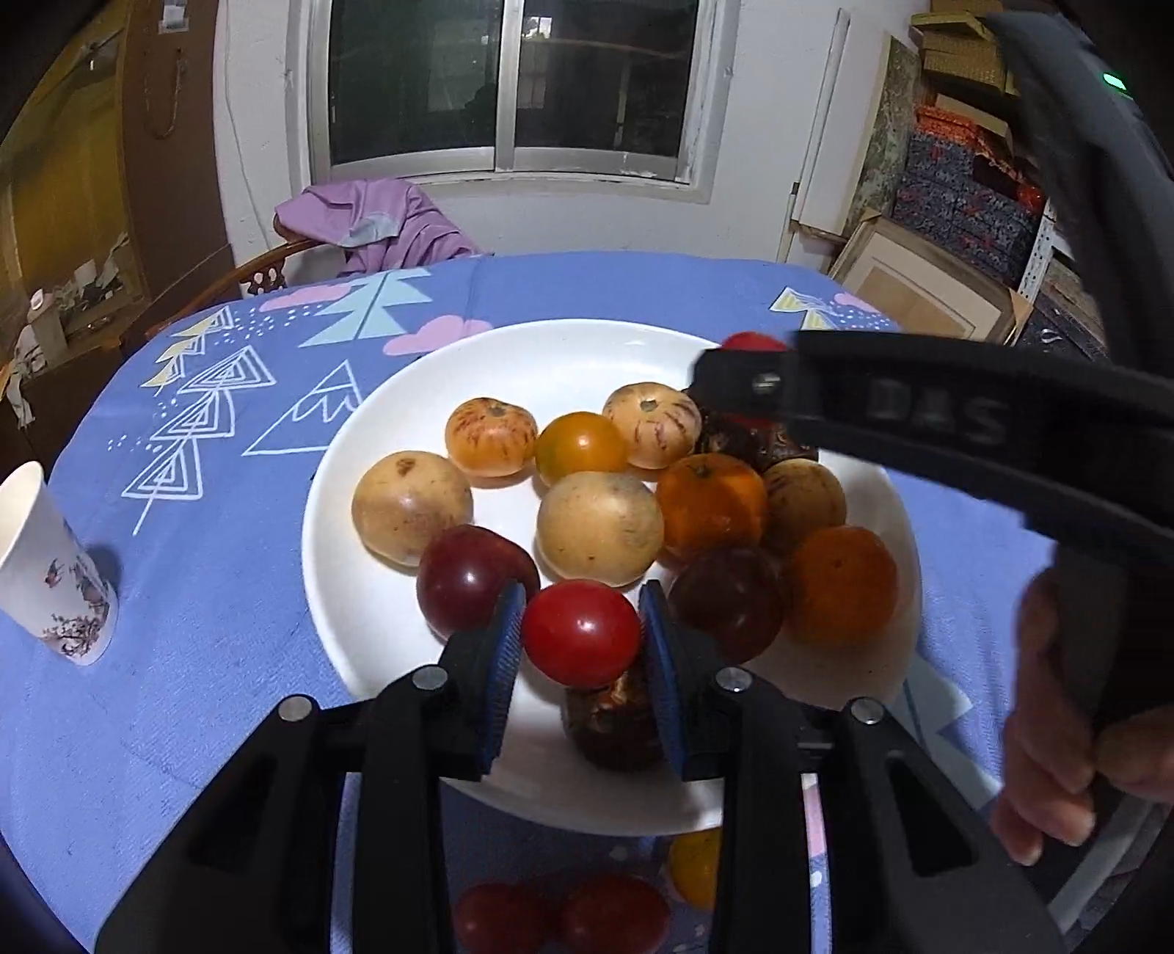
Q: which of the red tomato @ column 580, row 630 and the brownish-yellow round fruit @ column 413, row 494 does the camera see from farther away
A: The brownish-yellow round fruit
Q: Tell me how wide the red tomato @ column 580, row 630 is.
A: About 1.1 inches
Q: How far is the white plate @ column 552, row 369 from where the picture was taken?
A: About 9.6 inches
